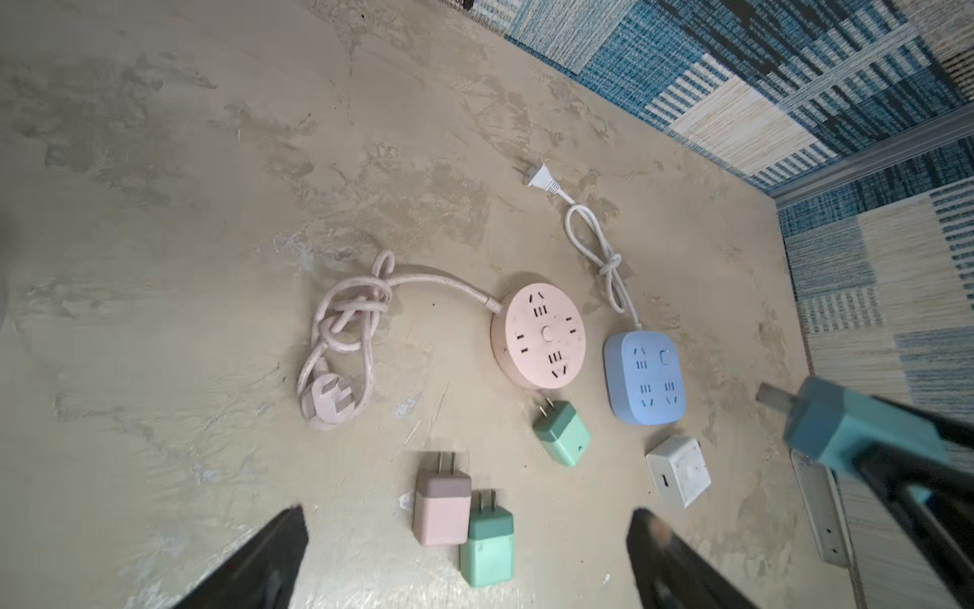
Question: gripper has to go left to reach the blue power strip? Write 1 for yes and 0 for no.
Answer: 0

Question: Robot self-check: advance 5.2 inches in gripper direction; still short of the blue power strip? Write 1 for yes and 0 for no.
Answer: 1

Question: How much reach is still needed along the approach axis to get level with the plug near column 563, row 434?
Answer: about 6.8 inches

Question: Would the gripper have to move left or right to meet the plug near column 563, row 434?
Answer: right

